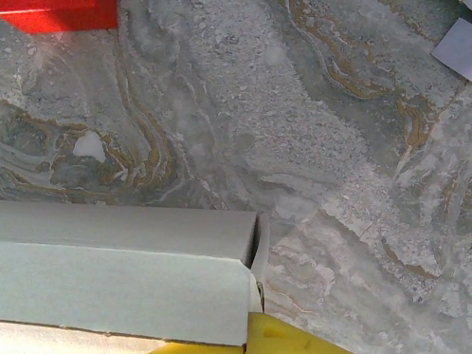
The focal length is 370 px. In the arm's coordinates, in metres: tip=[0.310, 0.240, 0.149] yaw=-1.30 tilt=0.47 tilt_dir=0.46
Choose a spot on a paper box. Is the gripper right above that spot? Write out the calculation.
Paper box: at (52, 289)
Going straight down, the gripper lands at: (263, 257)
Gap right in the picture ≈ -0.044 m
Gap up in the picture ≈ 0.013 m, ignoring height (the point only appears below the landing spot because of the viewpoint)
Picture right, in the arm's axes = (cos(yaw), sin(yaw)) = (cos(-1.30), sin(-1.30)) = (0.267, -0.964)
Picture up, in the arm's axes = (-sin(yaw), cos(yaw)) = (0.964, 0.267)
Move = gap right · picture right + gap up · picture up = -0.044 · (0.267, -0.964) + 0.013 · (0.964, 0.267) = (0.001, 0.046) m
Goal = tip + move = (0.310, 0.240) + (0.001, 0.046) = (0.311, 0.286) m
Length of the move = √(0.001² + 0.046²) = 0.046 m
Lined up (within 0.02 m)? 0.046 ≥ 0.02, so no
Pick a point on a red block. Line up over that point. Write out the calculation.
Red block: at (40, 0)
Going straight down, the gripper lands at: (263, 257)
Gap right in the picture ≈ -0.117 m
Gap up in the picture ≈ 0.146 m
Picture right, in the arm's axes = (cos(yaw), sin(yaw)) = (cos(-1.30), sin(-1.30)) = (0.267, -0.964)
Picture up, in the arm's axes = (-sin(yaw), cos(yaw)) = (0.964, 0.267)
Move = gap right · picture right + gap up · picture up = -0.117 · (0.267, -0.964) + 0.146 · (0.964, 0.267) = (0.110, 0.152) m
Goal = tip + move = (0.310, 0.240) + (0.110, 0.152) = (0.420, 0.392) m
Length of the move = √(0.110² + 0.152²) = 0.188 m
Lined up already (within 0.02 m)? 0.188 ≥ 0.02, so no
